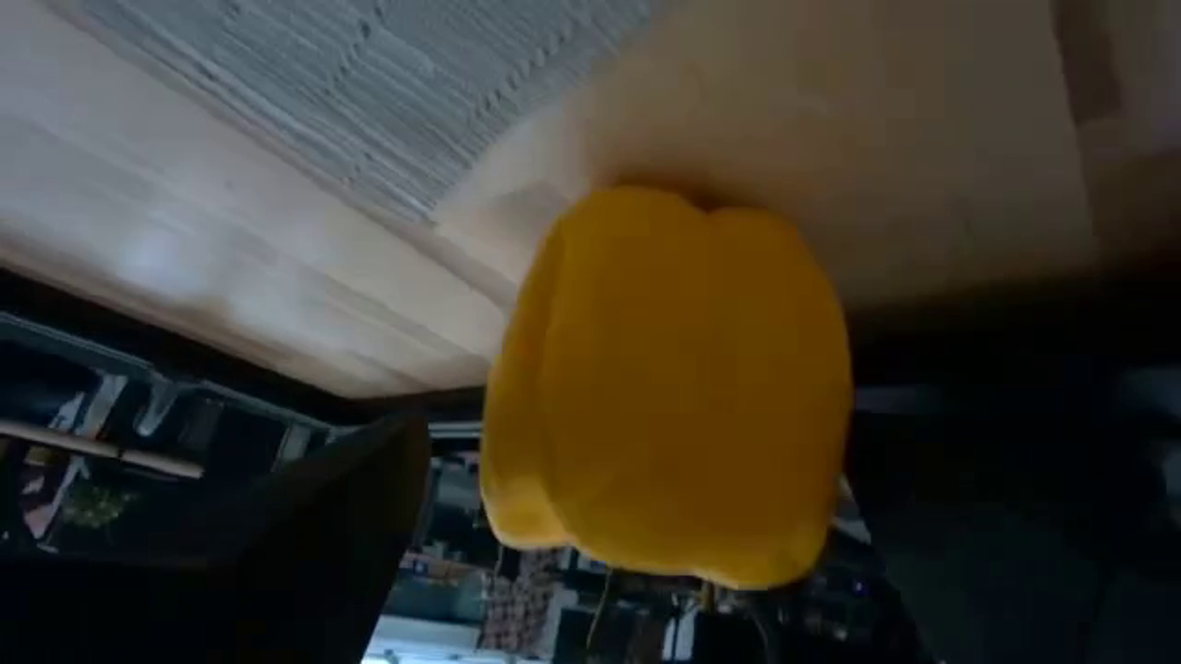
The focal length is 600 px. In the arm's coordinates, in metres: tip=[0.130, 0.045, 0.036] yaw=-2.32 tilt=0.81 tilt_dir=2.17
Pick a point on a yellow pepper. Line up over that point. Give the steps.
Yellow pepper: at (665, 390)
Spot straight below the gripper: (649, 442)
Offset right in the picture: about 0.001 m
Offset up in the picture: about 0.009 m
Picture right, in the arm's axes = (cos(yaw), sin(yaw)) = (cos(-2.32), sin(-2.32)) = (-0.681, -0.732)
Picture up, in the arm's axes = (-sin(yaw), cos(yaw)) = (0.732, -0.681)
Move = offset right * picture right + offset up * picture up = 0.001 * (-0.681, -0.732) + 0.009 * (0.732, -0.681) = (0.006, -0.007) m
Target = tip + move = (0.130, 0.045) + (0.006, -0.007) = (0.136, 0.038) m
Distance to move = sqrt(0.006^2 + (-0.007)^2) = 0.009 m
Already lined up (within 0.02 m)? 0.009 < 0.02, so yes
